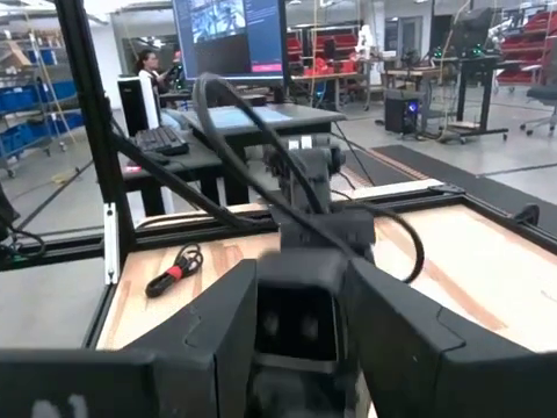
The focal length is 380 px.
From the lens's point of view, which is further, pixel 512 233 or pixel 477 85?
pixel 477 85

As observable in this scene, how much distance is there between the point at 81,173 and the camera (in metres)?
4.498

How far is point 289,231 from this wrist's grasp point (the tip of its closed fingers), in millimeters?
161

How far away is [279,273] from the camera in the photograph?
184mm

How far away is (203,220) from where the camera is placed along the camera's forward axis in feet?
2.741

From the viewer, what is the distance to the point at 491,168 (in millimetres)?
3614

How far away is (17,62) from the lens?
14.783 ft

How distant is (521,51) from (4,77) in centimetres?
645.5

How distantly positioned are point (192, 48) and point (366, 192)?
35.69 inches

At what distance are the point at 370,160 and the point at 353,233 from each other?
3.909 meters

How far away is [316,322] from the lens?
6.84 inches

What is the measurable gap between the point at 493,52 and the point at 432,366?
565.5 cm

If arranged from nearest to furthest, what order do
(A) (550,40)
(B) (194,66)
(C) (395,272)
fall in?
1. (C) (395,272)
2. (B) (194,66)
3. (A) (550,40)

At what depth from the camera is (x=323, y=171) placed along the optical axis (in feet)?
1.344

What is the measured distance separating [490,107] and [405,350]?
6.107 meters

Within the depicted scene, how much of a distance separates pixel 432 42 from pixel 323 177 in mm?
5467

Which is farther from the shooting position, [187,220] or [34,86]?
[34,86]

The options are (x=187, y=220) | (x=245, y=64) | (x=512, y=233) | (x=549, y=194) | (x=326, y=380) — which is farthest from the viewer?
(x=549, y=194)

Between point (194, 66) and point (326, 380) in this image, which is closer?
point (326, 380)

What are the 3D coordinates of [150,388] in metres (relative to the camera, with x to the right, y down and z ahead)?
(-0.012, 0.017, 0.035)

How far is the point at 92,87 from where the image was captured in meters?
0.628

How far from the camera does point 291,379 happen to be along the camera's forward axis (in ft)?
0.572

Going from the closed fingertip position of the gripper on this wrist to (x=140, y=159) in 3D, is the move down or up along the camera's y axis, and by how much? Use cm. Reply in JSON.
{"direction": "up", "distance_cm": 11.0}

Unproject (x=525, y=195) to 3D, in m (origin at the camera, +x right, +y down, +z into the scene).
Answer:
(1.913, -0.103, 2.982)

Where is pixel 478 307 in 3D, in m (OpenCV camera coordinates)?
(0.279, 0.137, 0.533)

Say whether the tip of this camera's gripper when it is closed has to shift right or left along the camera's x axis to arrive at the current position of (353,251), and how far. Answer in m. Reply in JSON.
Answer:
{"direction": "right", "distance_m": 0.040}

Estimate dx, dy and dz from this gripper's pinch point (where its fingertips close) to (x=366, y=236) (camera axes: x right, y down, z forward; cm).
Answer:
(5.0, -0.1, 14.1)
